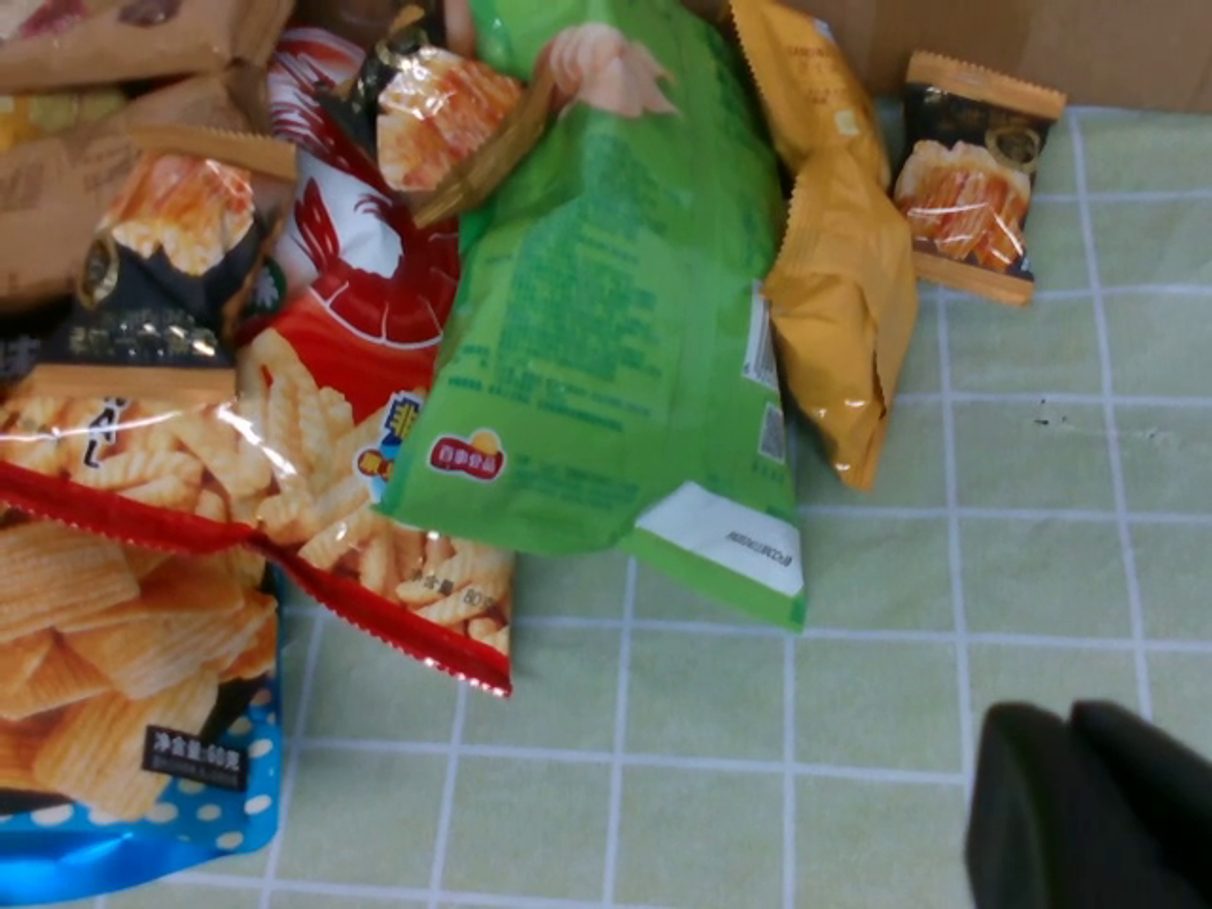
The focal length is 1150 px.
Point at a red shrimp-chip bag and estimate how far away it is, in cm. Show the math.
Pixel: (279, 468)
Opposite edges: (257, 544), (389, 201)
Size in pixels = sqrt((389 - 257)^2 + (544 - 201)^2) = 368 px
Actual size: about 10.7 cm
Depth = focal length * actual size / size in pixels = 1150 * 10.7 / 368 = 33.4 cm
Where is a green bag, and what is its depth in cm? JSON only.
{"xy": [603, 411], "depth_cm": 29.5}
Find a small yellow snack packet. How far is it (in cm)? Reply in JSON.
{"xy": [839, 285], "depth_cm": 32.7}
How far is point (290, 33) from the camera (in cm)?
36.9
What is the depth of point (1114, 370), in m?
0.388
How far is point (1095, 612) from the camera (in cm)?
35.0
